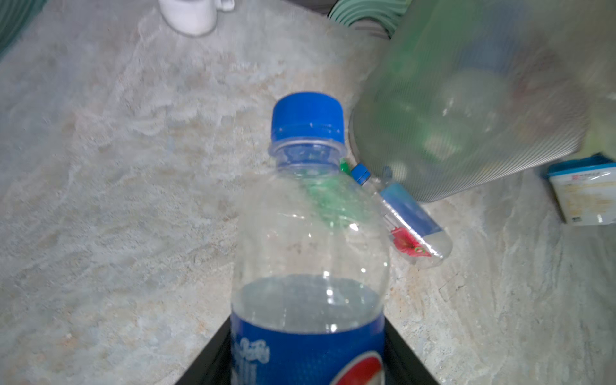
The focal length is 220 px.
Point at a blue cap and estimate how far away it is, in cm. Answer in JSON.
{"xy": [306, 115], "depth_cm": 8.3}
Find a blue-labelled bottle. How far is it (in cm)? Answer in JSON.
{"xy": [292, 341], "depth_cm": 6.0}
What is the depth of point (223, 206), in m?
0.280
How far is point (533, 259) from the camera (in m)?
0.383
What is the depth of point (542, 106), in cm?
15.8
